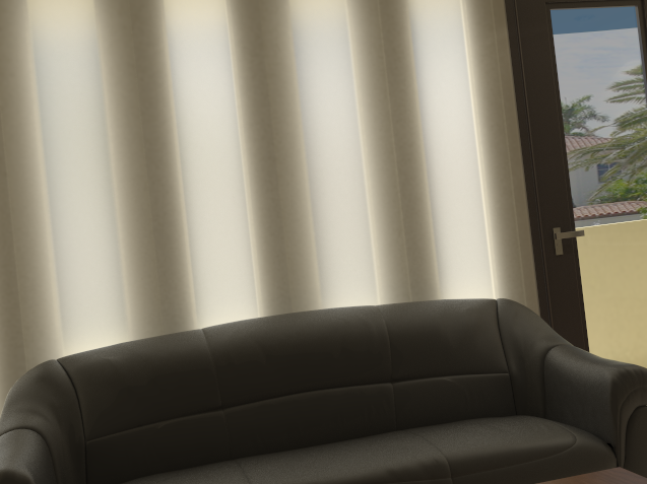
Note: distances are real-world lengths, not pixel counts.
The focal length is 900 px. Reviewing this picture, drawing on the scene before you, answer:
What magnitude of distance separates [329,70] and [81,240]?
130 centimetres

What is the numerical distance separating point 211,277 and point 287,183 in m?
0.53

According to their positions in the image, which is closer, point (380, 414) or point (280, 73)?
point (380, 414)

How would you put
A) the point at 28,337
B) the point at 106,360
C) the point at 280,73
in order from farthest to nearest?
the point at 280,73 → the point at 28,337 → the point at 106,360

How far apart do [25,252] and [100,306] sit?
368 mm

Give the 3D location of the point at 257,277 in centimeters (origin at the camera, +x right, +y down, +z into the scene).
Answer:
(-28, 15, 391)

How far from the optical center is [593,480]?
2.46 m

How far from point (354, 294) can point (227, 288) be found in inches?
22.3

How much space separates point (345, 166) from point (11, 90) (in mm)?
1428

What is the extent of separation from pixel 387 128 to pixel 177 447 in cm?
167

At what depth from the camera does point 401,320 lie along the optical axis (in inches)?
145

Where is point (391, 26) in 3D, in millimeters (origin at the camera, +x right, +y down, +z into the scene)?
(310, -983, 4071)

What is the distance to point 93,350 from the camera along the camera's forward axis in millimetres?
3549

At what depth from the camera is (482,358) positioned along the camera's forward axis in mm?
3689

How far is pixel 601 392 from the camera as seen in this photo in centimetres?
321

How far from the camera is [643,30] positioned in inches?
174

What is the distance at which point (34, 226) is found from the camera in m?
3.71

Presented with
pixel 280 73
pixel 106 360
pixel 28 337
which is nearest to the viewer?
pixel 106 360

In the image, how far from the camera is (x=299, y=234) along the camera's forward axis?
396 centimetres

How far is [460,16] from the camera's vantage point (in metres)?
4.15

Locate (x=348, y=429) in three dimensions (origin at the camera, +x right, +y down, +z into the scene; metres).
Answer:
(0.10, 0.73, 3.53)

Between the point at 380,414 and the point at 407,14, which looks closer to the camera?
the point at 380,414
